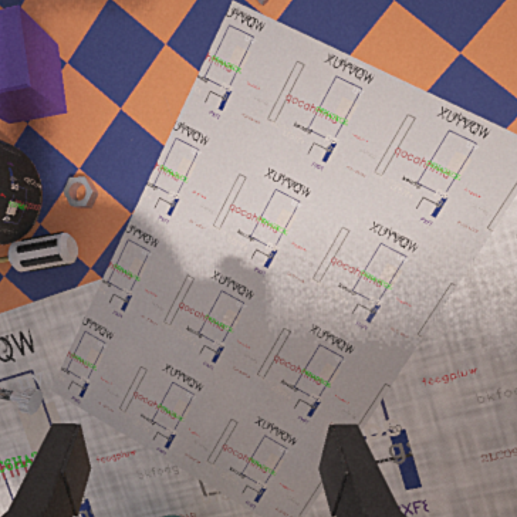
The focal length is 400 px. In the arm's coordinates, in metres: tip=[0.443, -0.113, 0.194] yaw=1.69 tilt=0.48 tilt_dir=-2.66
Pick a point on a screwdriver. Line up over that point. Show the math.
Screwdriver: pixel (29, 254)
Where the gripper would land: (244, 349)
Gap right in the image ≈ -0.147 m
Gap up in the image ≈ 0.064 m
Image right, in the arm's axes = (cos(yaw), sin(yaw)) = (cos(1.69), sin(1.69)) = (-0.119, 0.993)
Image up, in the arm's axes = (-sin(yaw), cos(yaw)) = (-0.993, -0.119)
Move = gap right × image right + gap up × image up = -0.147 × (-0.119, 0.993) + 0.064 × (-0.993, -0.119) = (-0.046, -0.154) m
Target = tip + move = (0.443, -0.113) + (-0.046, -0.154) = (0.397, -0.267) m
Length of the move = √((-0.046)² + (-0.154)²) = 0.161 m
Lined up already (within 0.02 m)? 0.161 ≥ 0.02, so no
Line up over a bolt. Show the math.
Bolt: pixel (26, 401)
Where the gripper would land: (244, 349)
Gap right in the image ≈ -0.158 m
Gap up in the image ≈ -0.041 m
Image right, in the arm's axes = (cos(yaw), sin(yaw)) = (cos(1.69), sin(1.69)) = (-0.119, 0.993)
Image up, in the arm's axes = (-sin(yaw), cos(yaw)) = (-0.993, -0.119)
Move = gap right × image right + gap up × image up = -0.158 × (-0.119, 0.993) + (-0.041) × (-0.993, -0.119) = (0.060, -0.152) m
Target = tip + move = (0.443, -0.113) + (0.060, -0.152) = (0.503, -0.265) m
Length of the move = √(0.060² + (-0.152)²) = 0.163 m
Lined up already (within 0.02 m)? 0.163 ≥ 0.02, so no
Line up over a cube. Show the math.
Cube: pixel (9, 66)
Where the gripper would land: (244, 349)
Gap right in the image ≈ -0.139 m
Gap up in the image ≈ 0.175 m
Image right, in the arm's axes = (cos(yaw), sin(yaw)) = (cos(1.69), sin(1.69)) = (-0.119, 0.993)
Image up, in the arm's axes = (-sin(yaw), cos(yaw)) = (-0.993, -0.119)
Move = gap right × image right + gap up × image up = -0.139 × (-0.119, 0.993) + 0.175 × (-0.993, -0.119) = (-0.157, -0.159) m
Target = tip + move = (0.443, -0.113) + (-0.157, -0.159) = (0.286, -0.272) m
Length of the move = √((-0.157)² + (-0.159)²) = 0.223 m
Lined up already (within 0.02 m)? 0.223 ≥ 0.02, so no
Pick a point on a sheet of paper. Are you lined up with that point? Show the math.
Sheet of paper: pixel (286, 260)
Where the gripper would land: (244, 349)
Gap right in the image ≈ 0.027 m
Gap up in the image ≈ 0.062 m
Image right, in the arm's axes = (cos(yaw), sin(yaw)) = (cos(1.69), sin(1.69)) = (-0.119, 0.993)
Image up, in the arm's axes = (-sin(yaw), cos(yaw)) = (-0.993, -0.119)
Move = gap right × image right + gap up × image up = 0.027 × (-0.119, 0.993) + 0.062 × (-0.993, -0.119) = (-0.065, 0.019) m
Target = tip + move = (0.443, -0.113) + (-0.065, 0.019) = (0.378, -0.094) m
Length of the move = √((-0.065)² + 0.019²) = 0.068 m
Lined up (within 0.02 m)? 0.068 ≥ 0.02, so no
